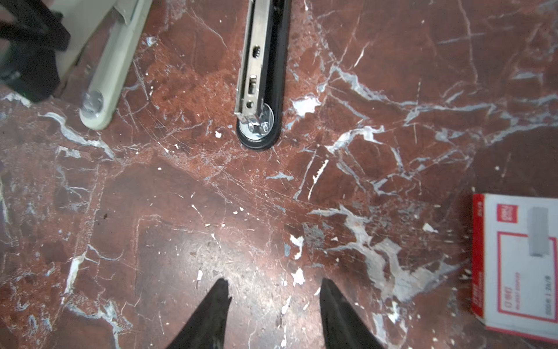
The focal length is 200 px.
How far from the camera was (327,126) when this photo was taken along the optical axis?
15.3cm

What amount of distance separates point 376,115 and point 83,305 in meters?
0.310

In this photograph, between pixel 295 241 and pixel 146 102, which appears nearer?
pixel 295 241

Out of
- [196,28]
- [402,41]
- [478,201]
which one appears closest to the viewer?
[478,201]

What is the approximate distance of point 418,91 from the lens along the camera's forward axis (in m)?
0.141

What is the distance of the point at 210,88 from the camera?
18.0 cm

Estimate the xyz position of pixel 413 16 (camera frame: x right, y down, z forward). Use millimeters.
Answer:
(105, -111, 146)

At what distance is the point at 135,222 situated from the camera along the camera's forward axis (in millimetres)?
185

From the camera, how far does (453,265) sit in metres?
0.128

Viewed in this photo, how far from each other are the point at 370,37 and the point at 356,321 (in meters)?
0.176

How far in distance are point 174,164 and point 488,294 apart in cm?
23.8

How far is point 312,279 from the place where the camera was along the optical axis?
0.146m

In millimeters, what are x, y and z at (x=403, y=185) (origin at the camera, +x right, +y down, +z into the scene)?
(93, 7, 138)

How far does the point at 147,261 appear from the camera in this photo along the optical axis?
179 millimetres

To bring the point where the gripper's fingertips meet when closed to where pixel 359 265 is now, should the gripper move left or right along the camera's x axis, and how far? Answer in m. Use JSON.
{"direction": "right", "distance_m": 0.063}

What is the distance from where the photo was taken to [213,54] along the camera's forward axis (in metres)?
0.182

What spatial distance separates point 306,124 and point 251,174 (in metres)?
0.058

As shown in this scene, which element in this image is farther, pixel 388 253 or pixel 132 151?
pixel 132 151

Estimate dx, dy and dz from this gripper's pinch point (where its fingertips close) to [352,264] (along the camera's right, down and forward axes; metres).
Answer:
(0.059, 0.009, 0.047)

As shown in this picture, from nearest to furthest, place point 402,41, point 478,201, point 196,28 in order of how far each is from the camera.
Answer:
1. point 478,201
2. point 402,41
3. point 196,28

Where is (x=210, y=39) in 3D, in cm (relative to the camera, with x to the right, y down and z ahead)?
(-5.7, -11.9, 18.4)

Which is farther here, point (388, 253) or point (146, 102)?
point (146, 102)

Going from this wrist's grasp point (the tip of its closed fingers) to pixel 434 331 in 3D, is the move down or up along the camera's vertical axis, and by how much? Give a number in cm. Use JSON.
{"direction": "down", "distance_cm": 4.3}

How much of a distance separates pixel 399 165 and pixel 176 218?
7.27 inches

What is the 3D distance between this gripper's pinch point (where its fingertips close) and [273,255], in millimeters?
60

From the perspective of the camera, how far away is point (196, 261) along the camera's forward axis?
0.551ft

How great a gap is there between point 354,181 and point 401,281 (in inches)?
2.75
